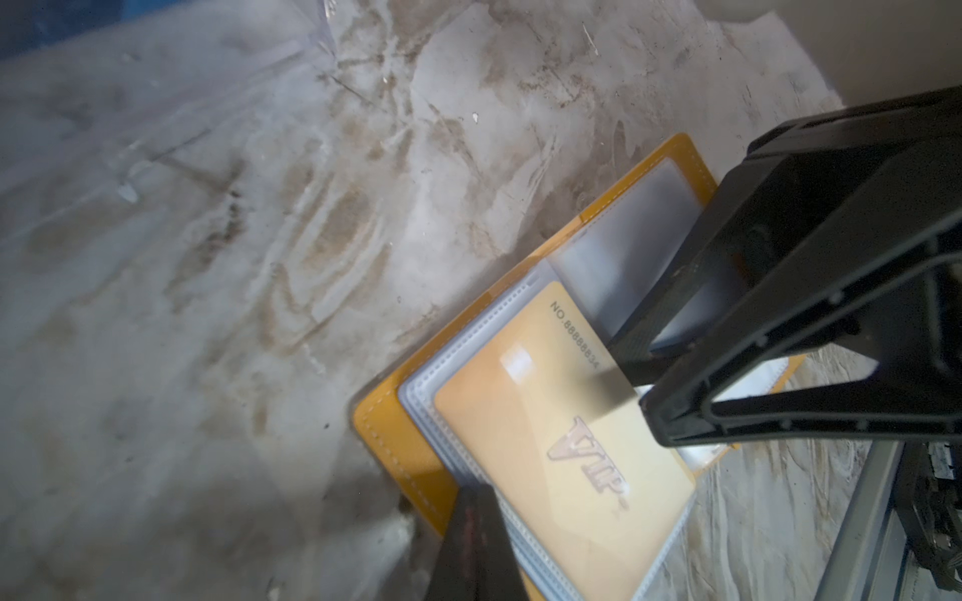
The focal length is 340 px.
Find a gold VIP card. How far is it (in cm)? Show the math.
Location: (539, 403)
Edges: (492, 338), (657, 555)
Apparent span = √((657 - 492)² + (555 - 338)²) = 273 px
True span ≈ 8.6 cm
Distance = focal length · true span / apparent span = 340 · 8.6 / 273 = 10.7 cm
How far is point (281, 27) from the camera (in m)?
0.105
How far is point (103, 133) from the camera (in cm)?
7.9
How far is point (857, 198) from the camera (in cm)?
7.6
